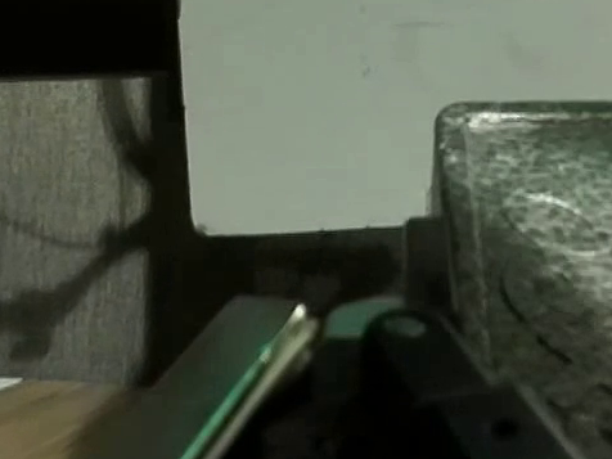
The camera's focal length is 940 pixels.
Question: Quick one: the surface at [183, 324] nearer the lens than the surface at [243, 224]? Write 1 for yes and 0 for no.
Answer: 0

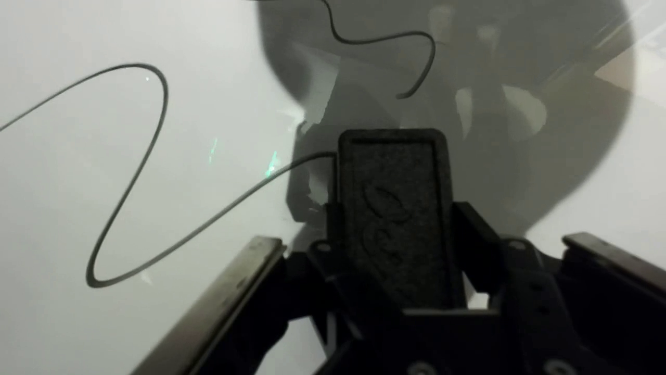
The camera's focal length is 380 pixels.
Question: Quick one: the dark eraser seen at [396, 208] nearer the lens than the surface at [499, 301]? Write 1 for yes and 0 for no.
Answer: 0

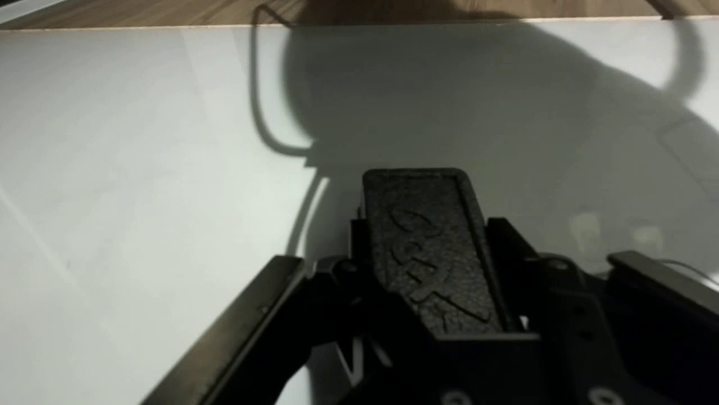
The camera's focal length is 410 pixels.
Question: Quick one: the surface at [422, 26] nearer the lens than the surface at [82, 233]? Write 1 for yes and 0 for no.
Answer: 0

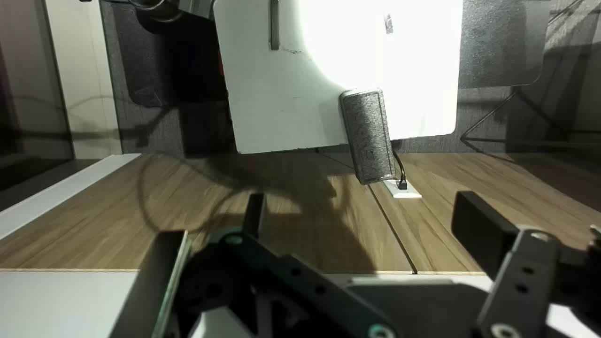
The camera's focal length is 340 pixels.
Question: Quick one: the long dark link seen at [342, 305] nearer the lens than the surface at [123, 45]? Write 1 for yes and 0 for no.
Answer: 1

